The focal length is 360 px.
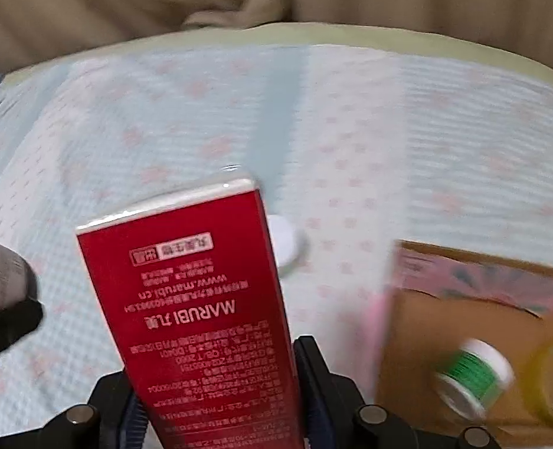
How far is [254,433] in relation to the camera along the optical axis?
0.088 meters

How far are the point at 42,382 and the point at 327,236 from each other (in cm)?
42.1

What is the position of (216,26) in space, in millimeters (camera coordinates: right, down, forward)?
(-124, -466, 746)

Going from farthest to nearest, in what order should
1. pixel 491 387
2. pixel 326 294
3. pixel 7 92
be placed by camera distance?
pixel 7 92 → pixel 326 294 → pixel 491 387

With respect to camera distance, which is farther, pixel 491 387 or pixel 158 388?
pixel 491 387

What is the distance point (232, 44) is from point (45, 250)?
533 millimetres

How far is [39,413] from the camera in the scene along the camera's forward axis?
13.60 inches

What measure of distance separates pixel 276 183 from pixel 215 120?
16.9cm

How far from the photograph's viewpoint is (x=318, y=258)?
1.395 feet

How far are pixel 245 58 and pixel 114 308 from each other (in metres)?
0.658

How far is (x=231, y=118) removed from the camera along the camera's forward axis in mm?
563

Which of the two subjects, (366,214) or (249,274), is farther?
(366,214)

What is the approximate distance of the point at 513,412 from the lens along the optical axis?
11.59 inches

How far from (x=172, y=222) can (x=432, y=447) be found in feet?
0.266

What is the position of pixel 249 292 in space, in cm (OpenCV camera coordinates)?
(-0.6, 1.5, 8.1)

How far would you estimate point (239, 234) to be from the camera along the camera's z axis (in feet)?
0.258

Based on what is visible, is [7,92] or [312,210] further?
[7,92]

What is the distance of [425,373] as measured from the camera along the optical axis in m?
0.334

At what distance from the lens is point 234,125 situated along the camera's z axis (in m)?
0.554

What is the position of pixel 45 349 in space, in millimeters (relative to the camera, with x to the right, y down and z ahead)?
(-312, 169, 397)

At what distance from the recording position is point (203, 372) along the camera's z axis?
0.083 meters

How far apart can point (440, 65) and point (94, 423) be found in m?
0.696

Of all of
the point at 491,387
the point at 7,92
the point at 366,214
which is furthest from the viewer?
the point at 7,92
